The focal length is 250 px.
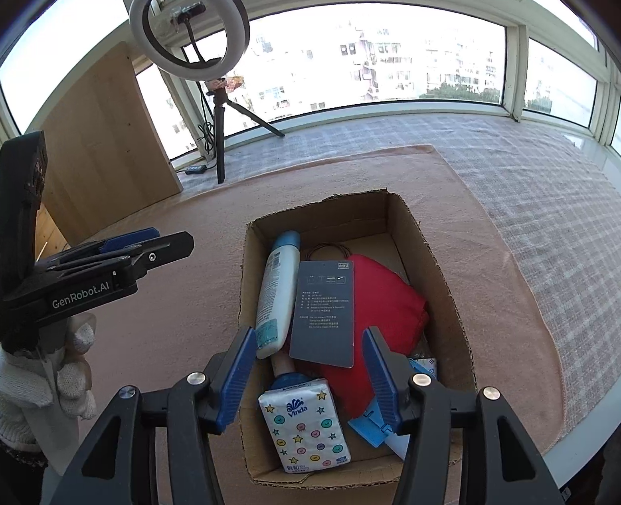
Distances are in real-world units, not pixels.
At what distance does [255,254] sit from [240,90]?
47.9 cm

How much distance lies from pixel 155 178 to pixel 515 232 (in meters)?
0.69

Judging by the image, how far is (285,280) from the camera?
221mm

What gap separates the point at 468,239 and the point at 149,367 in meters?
0.45

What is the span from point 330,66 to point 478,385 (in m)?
0.66

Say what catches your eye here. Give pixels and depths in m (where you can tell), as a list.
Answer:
- red cloth bag (391, 306): 0.199 m
- Vinda tissue pack (305, 424): 0.147 m
- pink mat (155, 342): 0.270 m
- blue cap (287, 240): 0.267 m
- tripod (189, 31)
- blue packet (369, 424): 0.161 m

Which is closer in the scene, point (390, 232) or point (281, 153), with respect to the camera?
point (390, 232)

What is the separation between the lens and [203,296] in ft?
0.98

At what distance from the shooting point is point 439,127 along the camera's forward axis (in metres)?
0.46

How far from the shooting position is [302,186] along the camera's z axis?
0.40m

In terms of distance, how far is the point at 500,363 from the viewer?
0.17 m

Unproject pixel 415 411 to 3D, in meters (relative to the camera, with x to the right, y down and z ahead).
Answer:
(0.033, 0.049, 0.060)

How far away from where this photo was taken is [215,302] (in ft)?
0.95

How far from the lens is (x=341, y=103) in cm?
54.2

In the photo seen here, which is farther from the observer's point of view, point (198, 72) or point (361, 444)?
point (198, 72)

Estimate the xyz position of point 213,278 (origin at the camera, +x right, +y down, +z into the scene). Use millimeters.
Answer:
(-131, 34, 314)

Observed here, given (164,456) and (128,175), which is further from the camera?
(128,175)

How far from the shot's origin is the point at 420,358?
19.6cm
